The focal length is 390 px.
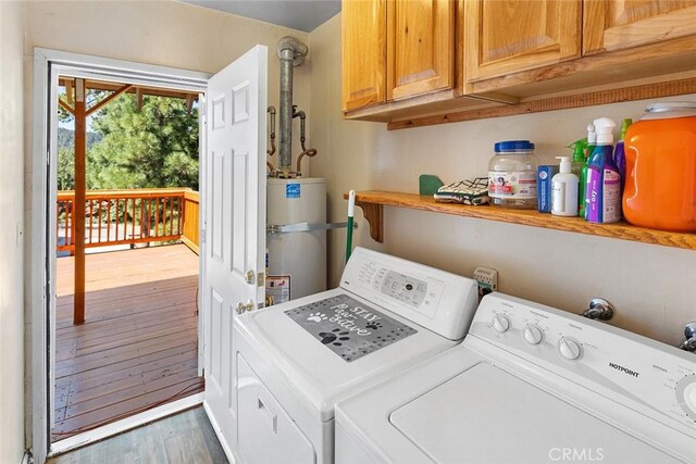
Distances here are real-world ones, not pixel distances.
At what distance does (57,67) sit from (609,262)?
244cm

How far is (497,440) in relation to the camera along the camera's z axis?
79 cm

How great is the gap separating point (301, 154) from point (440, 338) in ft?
4.36

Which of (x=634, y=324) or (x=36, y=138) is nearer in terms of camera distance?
(x=634, y=324)

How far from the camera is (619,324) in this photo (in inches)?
43.9

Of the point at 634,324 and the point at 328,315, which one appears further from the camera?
the point at 328,315

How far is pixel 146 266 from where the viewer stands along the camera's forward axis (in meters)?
5.29

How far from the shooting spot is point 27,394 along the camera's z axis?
183 centimetres

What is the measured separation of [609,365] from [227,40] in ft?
7.59

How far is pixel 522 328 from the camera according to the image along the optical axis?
110cm

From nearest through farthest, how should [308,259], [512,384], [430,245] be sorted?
[512,384] < [430,245] < [308,259]

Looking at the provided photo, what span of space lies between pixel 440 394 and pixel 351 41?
53.0 inches

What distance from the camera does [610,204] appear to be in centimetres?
90

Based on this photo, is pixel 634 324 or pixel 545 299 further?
pixel 545 299

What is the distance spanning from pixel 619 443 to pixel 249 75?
1.69m

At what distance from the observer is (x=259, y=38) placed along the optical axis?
229 cm

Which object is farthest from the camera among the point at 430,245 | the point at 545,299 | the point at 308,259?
the point at 308,259

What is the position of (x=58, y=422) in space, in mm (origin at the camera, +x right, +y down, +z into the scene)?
(-1615, 1061, 2152)

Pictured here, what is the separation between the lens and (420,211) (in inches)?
68.2

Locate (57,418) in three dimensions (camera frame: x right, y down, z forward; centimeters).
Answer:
(-164, 106, 218)

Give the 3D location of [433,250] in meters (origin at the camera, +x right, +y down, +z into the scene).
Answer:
(0.37, 0.08, 1.68)

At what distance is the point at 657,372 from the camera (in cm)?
85

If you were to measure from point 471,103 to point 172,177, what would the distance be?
7946 mm
